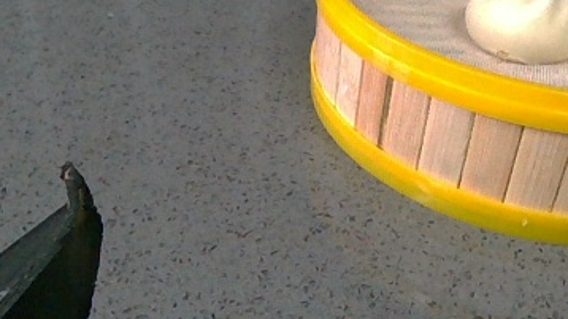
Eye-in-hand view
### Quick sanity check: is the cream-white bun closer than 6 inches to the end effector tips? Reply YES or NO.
NO

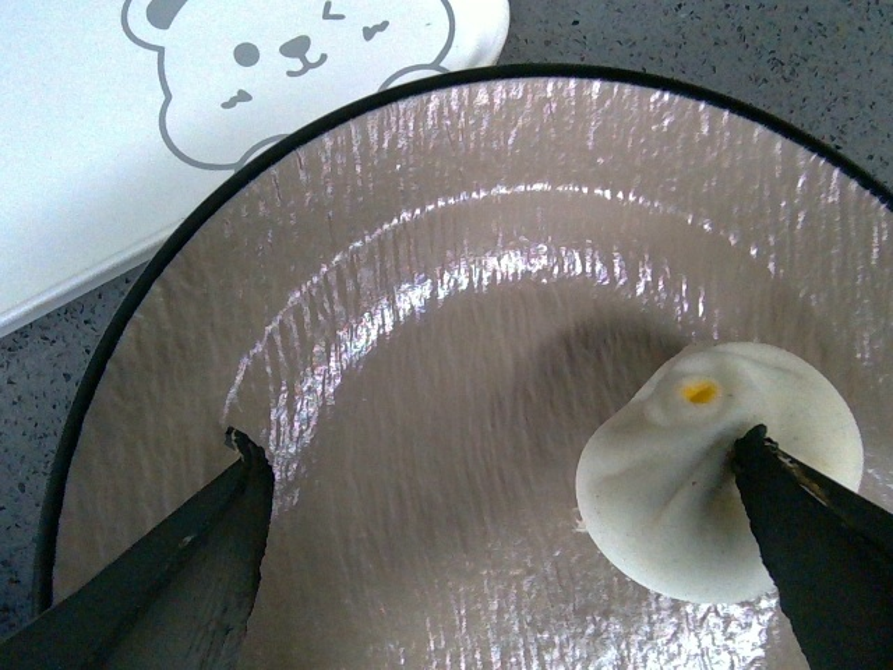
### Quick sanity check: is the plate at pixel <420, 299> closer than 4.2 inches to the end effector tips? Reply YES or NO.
YES

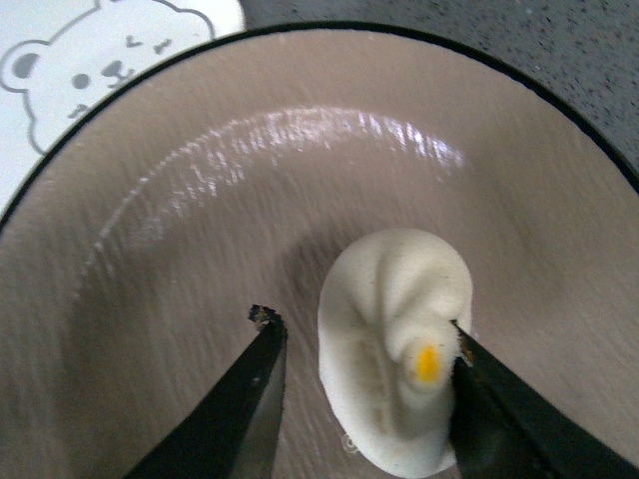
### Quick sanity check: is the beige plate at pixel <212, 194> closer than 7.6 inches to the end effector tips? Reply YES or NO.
YES

